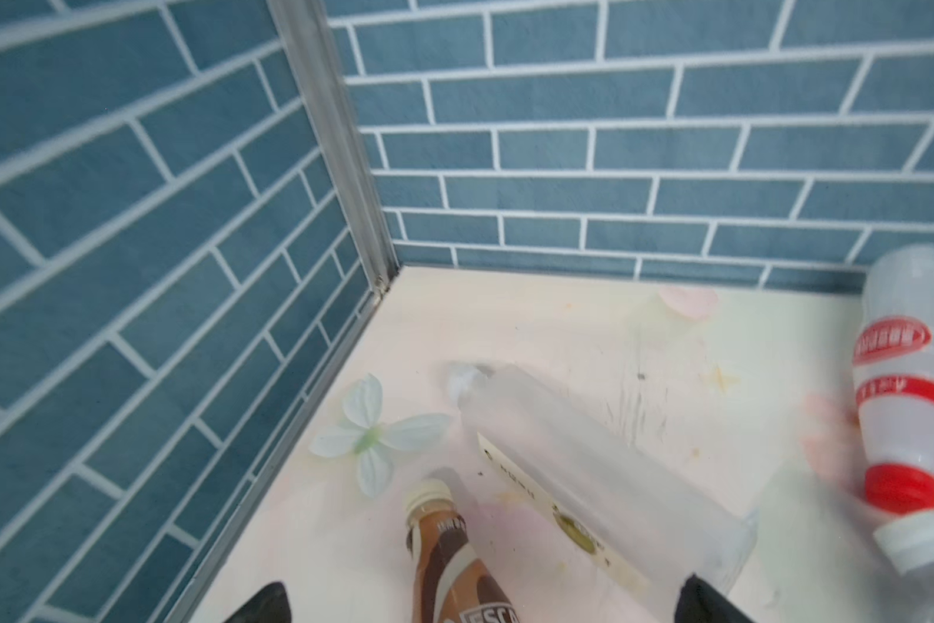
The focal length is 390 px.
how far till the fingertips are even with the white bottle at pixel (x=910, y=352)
7.1 inches
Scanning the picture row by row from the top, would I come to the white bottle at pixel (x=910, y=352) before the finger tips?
yes
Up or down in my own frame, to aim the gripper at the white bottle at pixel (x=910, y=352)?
down
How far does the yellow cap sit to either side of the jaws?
left: 1.4 inches
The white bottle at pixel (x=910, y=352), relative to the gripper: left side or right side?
right
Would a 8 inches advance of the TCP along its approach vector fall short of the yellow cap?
no
